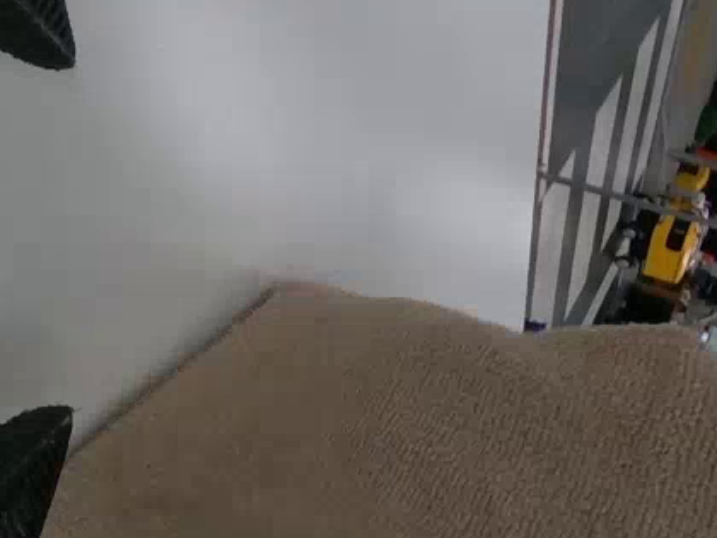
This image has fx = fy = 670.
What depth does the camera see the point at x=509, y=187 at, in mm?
624 millimetres
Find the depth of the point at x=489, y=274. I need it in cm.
66.4 centimetres
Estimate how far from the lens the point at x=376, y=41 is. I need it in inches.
13.9 inches
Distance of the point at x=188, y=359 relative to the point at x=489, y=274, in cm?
41.0 centimetres
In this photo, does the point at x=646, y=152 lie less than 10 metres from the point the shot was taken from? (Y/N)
Y
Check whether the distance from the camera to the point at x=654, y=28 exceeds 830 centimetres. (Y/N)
N
